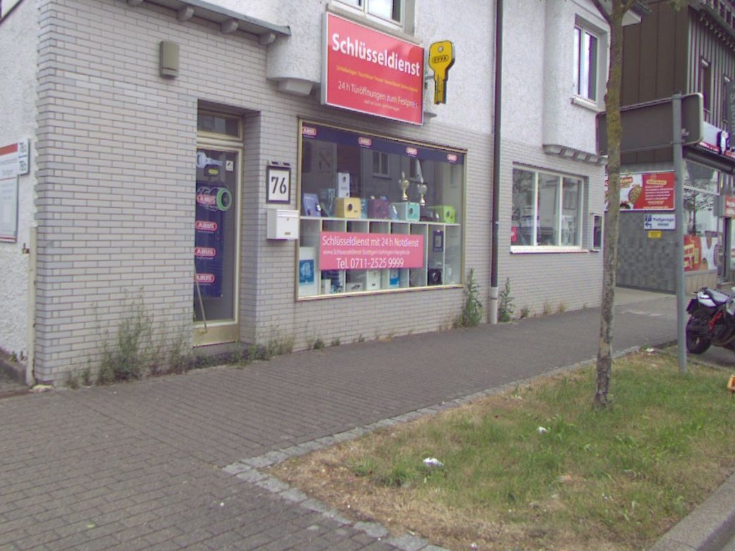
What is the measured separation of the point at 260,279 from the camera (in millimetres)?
7457

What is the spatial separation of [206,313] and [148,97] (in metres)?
2.82

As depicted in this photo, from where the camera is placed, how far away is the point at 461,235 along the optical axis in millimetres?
11074

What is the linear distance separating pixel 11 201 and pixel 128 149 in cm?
123

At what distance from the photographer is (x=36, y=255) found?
17.9 ft

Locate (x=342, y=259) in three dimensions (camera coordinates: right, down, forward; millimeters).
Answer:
(-321, -197, 8614)

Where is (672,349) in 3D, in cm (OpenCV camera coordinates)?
(384, 90, 969)

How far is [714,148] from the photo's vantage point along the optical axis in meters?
22.4

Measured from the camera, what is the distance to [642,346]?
32.6ft

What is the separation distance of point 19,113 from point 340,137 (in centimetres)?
387

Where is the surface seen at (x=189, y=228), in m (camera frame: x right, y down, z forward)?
(-1.75, -0.44, 6.59)

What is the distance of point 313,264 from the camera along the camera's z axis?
8.24 metres

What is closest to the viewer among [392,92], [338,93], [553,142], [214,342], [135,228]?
[135,228]

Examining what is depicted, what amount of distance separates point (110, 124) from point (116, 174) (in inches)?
16.9

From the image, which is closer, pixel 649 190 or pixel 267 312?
pixel 267 312

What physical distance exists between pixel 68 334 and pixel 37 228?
0.92 meters

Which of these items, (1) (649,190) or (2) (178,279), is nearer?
(2) (178,279)

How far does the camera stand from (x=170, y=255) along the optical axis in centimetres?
644

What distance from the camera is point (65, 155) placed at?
5444 mm

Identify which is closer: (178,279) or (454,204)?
(178,279)

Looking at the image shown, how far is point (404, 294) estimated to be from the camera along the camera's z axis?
9.71m

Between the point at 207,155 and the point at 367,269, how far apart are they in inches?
102

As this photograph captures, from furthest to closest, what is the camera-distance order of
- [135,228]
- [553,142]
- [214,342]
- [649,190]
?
[649,190], [553,142], [214,342], [135,228]
